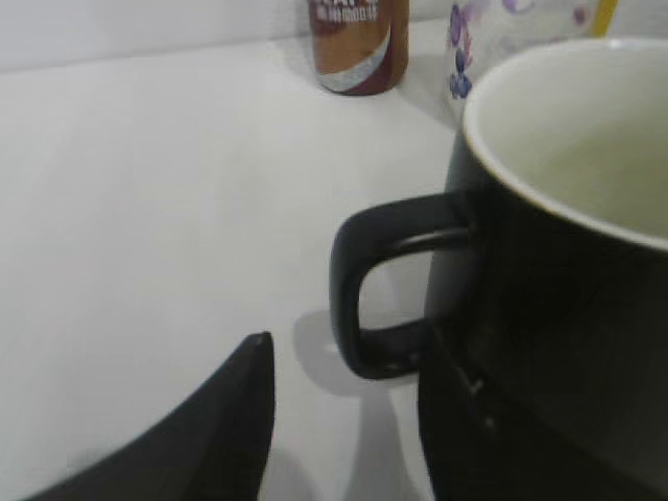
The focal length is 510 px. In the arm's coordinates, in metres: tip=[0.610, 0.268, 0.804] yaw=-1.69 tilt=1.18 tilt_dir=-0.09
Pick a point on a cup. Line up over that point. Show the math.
Cup: at (564, 271)
Where the gripper would land: (350, 437)
Gap right in the picture ≈ 0.041 m
Gap up in the picture ≈ -0.003 m
Picture right, in the arm's axes = (cos(yaw), sin(yaw)) = (cos(-1.69), sin(-1.69)) = (-0.119, -0.993)
Picture up, in the arm's axes = (-sin(yaw), cos(yaw)) = (0.993, -0.119)
Move = gap right × picture right + gap up × picture up = 0.041 × (-0.119, -0.993) + (-0.003) × (0.993, -0.119) = (-0.008, -0.040) m
Target = tip + move = (0.610, 0.268) + (-0.008, -0.040) = (0.602, 0.228) m
Length of the move = √((-0.008)² + (-0.040)²) = 0.041 m
Already lined up (within 0.02 m)? 0.041 ≥ 0.02, so no
